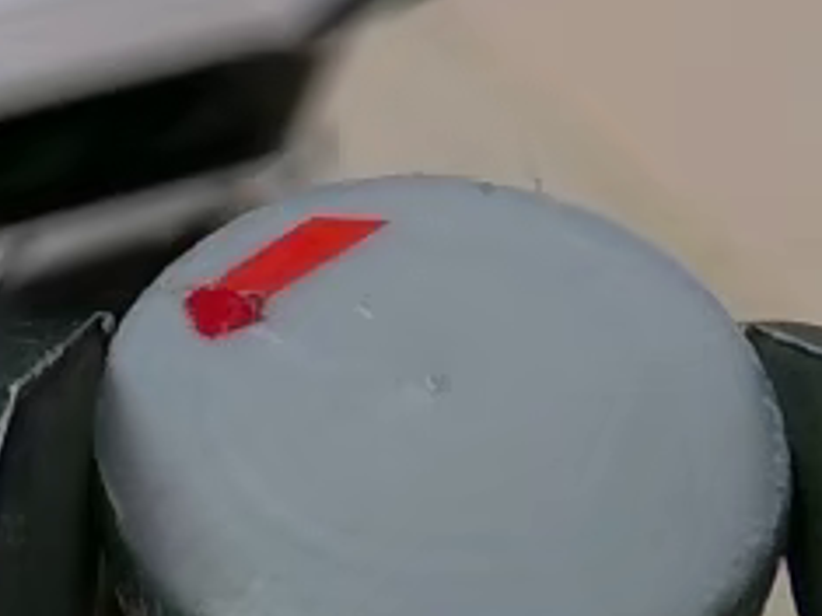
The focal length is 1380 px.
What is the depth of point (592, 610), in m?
0.082
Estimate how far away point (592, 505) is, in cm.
8.8
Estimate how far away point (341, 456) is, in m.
0.091
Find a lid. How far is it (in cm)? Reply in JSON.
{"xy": [442, 460], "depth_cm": 9.1}
